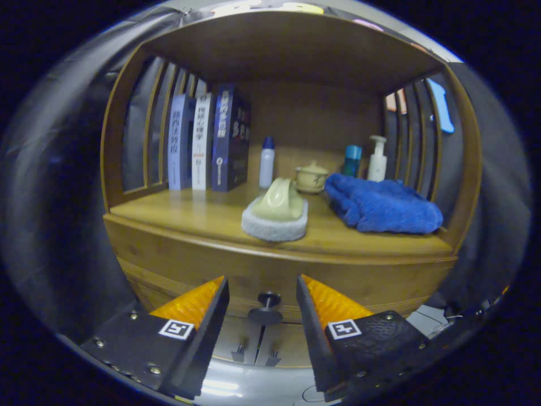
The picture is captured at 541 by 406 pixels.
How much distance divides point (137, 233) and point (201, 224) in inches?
3.70

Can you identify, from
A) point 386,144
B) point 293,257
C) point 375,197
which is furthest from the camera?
point 386,144

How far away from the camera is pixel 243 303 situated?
0.195m

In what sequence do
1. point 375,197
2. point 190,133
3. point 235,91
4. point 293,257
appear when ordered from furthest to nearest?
point 190,133 > point 235,91 > point 375,197 > point 293,257

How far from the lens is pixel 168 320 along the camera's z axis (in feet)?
0.210

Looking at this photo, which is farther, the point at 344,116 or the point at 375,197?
the point at 344,116

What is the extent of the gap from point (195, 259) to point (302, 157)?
42.1cm

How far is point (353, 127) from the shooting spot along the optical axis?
0.454m

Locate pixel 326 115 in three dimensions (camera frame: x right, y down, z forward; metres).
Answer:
(0.160, -0.288, 0.454)

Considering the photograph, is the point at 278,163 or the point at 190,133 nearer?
the point at 190,133

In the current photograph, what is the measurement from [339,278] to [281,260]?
6.9cm

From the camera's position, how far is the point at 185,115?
13.09 inches

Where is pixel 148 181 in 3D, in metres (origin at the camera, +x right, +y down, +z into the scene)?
(-0.250, -0.053, 0.318)

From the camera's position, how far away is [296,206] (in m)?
0.219

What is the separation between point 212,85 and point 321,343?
0.669m

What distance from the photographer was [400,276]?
6.52 inches

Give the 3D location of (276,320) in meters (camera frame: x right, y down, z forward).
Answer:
(0.007, 0.134, 0.149)

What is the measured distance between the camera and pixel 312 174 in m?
0.400

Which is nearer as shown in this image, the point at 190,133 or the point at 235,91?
the point at 235,91

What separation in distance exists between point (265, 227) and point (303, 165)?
0.368 meters

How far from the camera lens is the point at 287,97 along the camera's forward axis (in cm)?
45.1

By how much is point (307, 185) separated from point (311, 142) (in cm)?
16.9

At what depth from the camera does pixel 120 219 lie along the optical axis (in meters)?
0.206
